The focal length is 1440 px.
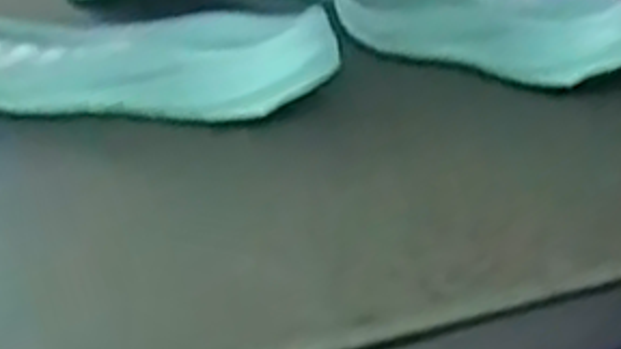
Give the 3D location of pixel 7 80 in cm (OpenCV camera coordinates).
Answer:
(-14.3, -4.4, 68.9)

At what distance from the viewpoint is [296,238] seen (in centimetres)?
52.6

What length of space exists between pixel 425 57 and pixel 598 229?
0.239 metres

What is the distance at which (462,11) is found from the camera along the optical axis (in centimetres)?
76.3

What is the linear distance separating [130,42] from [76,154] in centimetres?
10.9

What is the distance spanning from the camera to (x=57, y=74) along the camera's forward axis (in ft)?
2.270

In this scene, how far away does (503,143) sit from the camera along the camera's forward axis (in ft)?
1.993

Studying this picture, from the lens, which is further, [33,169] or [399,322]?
[33,169]

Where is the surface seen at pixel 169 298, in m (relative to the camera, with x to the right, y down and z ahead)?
(-0.047, 0.042, 0.485)

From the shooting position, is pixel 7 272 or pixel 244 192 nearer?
pixel 7 272

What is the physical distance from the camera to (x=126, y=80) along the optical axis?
680mm

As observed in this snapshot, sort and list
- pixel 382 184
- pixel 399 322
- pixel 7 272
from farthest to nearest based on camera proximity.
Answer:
pixel 382 184 > pixel 7 272 > pixel 399 322

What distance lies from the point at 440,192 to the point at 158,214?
0.110 m

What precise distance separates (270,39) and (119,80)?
74mm

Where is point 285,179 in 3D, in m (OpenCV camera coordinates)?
(-0.010, 0.002, 0.589)

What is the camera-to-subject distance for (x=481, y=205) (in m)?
0.539

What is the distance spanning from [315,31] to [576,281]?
23.5 centimetres

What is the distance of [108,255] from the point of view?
0.525 m

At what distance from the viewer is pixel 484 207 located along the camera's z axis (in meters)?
0.536

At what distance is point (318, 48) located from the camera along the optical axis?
2.197 feet

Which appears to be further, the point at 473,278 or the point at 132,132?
the point at 132,132

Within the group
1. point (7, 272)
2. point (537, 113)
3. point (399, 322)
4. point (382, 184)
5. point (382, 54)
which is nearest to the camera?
point (399, 322)

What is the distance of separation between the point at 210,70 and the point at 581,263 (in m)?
0.245
